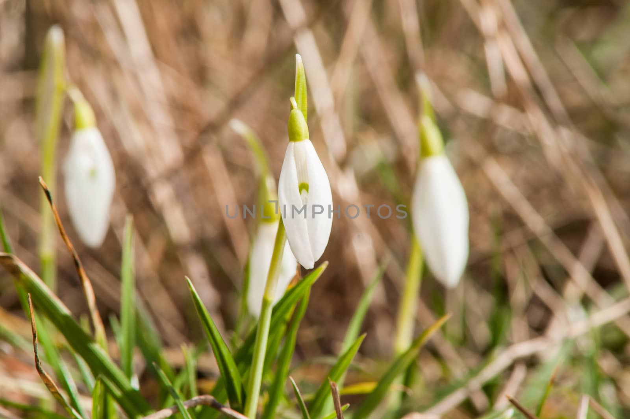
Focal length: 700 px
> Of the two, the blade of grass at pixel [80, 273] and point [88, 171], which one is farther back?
point [88, 171]
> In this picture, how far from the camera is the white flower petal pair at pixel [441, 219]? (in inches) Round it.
5 in
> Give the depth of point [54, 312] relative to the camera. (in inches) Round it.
4 in
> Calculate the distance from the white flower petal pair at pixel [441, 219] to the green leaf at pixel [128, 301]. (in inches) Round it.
2 in
